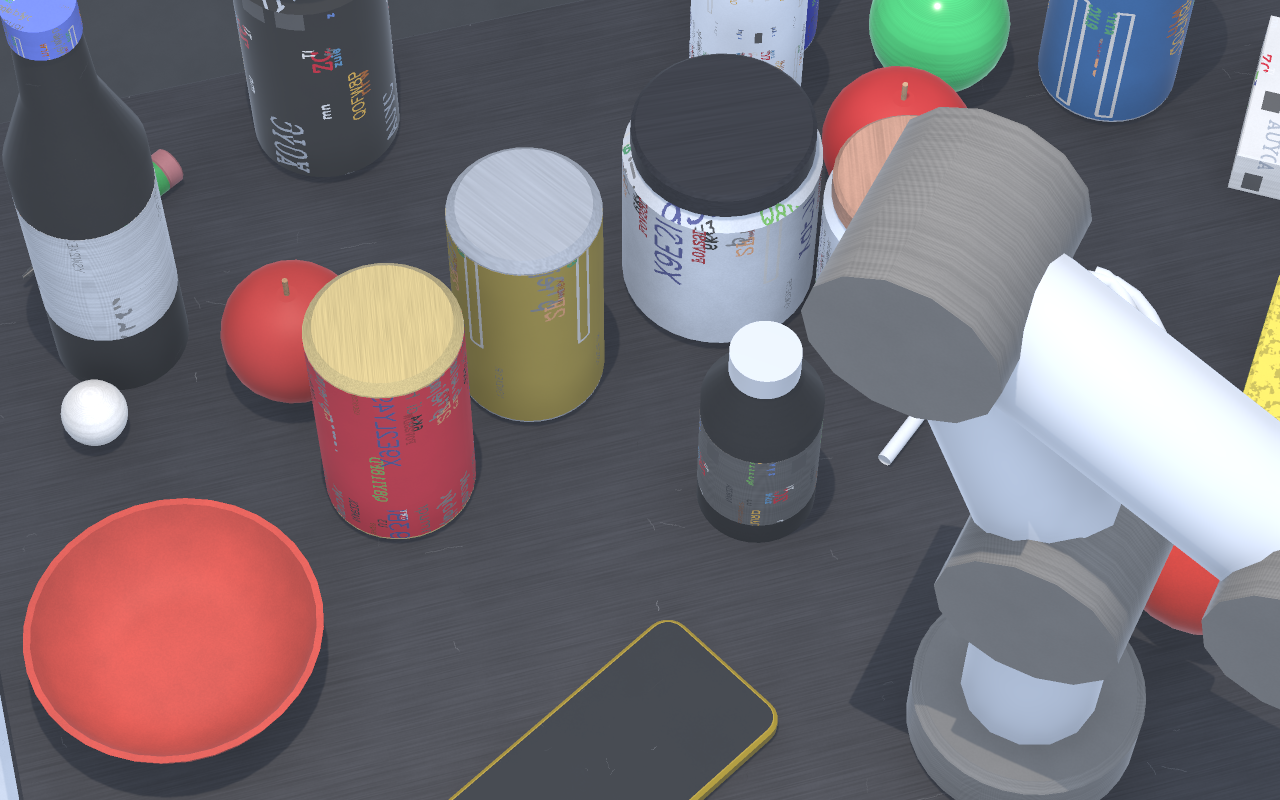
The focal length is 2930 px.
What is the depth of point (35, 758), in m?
1.219
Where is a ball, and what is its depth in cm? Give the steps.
Location: (94, 412)
Opposite edges: (61, 413), (127, 413)
Size in pixels = 127 - 61 = 66 px
Physical size ≈ 2.8 cm
Depth = focal length · physical size / size in pixels = 2930 · 2.8 / 66 = 124.3 cm
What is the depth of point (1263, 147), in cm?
136.2
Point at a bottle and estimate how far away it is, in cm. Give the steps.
Location: (89, 205)
Opposite edges: (15, 206), (155, 174)
Size in pixels = √((155 - 15)² + (206 - 174)²) = 144 px
Physical size ≈ 5.9 cm
Depth = focal length · physical size / size in pixels = 2930 · 5.9 / 144 = 120.0 cm
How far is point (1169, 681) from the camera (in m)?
1.241
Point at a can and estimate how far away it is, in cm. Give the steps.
Location: (391, 399)
Opposite edges: (314, 413), (468, 388)
Size in pixels = √((468 - 314)² + (413 - 388)²) = 156 px
Physical size ≈ 6.4 cm
Depth = focal length · physical size / size in pixels = 2930 · 6.4 / 156 = 120.2 cm
